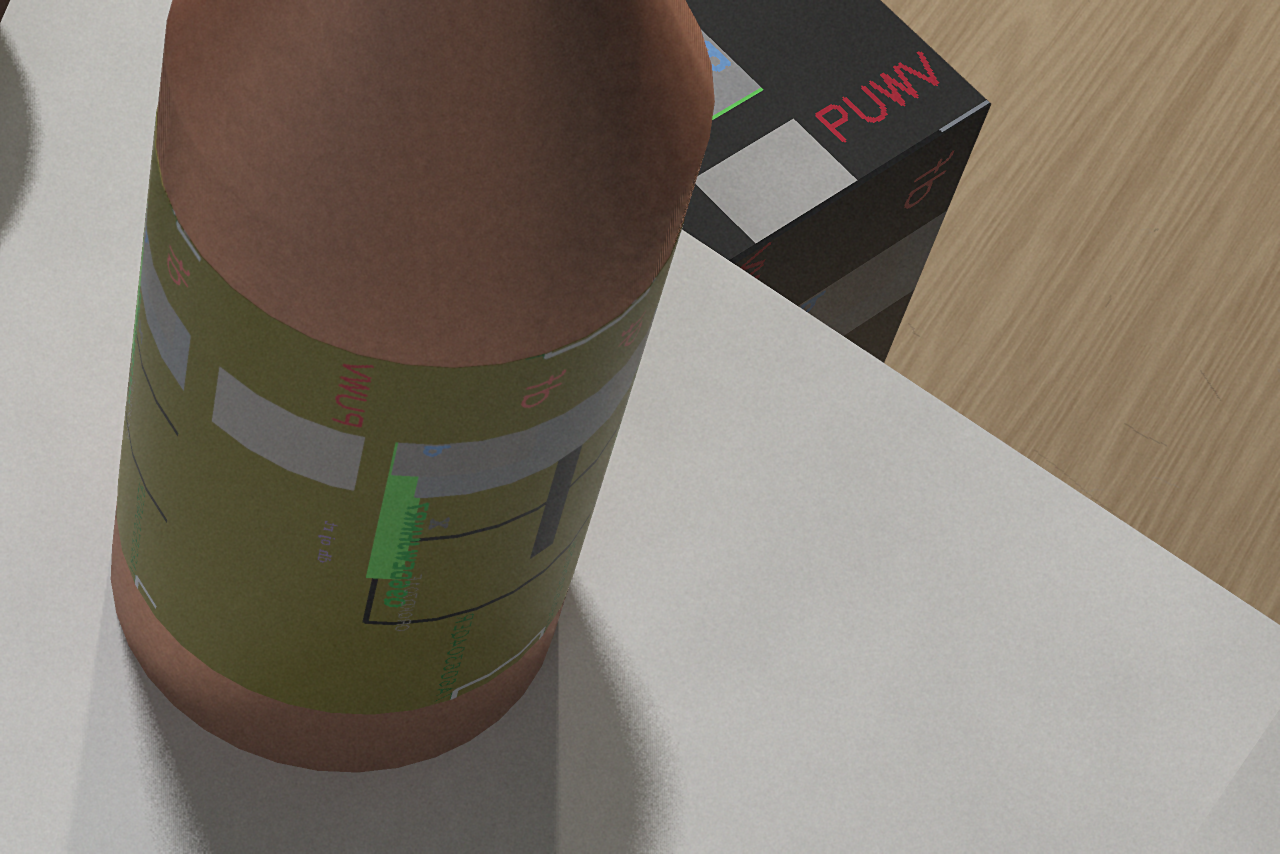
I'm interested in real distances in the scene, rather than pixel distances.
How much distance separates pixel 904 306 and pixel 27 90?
224 millimetres

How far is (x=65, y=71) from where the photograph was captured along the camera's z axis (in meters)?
0.484

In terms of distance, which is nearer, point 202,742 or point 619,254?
point 619,254

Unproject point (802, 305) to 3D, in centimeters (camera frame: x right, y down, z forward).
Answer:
(3.0, -2.2, 61.4)

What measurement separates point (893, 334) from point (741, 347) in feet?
0.618

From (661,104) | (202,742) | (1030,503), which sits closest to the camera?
(661,104)

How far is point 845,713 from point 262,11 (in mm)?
147

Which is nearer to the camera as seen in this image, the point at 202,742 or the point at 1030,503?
the point at 202,742

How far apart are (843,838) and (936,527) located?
0.170 feet

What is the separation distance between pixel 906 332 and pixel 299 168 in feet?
1.679

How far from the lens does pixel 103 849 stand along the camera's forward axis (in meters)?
0.416

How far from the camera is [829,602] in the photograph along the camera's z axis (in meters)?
0.456

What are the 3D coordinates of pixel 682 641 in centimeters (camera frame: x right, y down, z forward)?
(0.6, 2.8, 44.8)

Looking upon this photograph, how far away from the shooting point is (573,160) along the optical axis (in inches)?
13.49

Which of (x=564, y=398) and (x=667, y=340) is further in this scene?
(x=667, y=340)

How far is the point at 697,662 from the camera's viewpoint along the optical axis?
44.7 cm

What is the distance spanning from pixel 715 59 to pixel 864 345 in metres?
0.080

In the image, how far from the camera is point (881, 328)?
0.655 m

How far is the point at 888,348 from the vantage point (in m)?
0.667

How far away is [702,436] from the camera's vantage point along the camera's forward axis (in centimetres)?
46.8

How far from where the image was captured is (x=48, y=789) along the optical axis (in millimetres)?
419

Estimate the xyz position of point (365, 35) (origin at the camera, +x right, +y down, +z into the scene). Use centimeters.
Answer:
(-2.7, -3.9, 33.4)

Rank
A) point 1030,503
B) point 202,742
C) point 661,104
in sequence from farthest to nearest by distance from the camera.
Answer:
1. point 1030,503
2. point 202,742
3. point 661,104
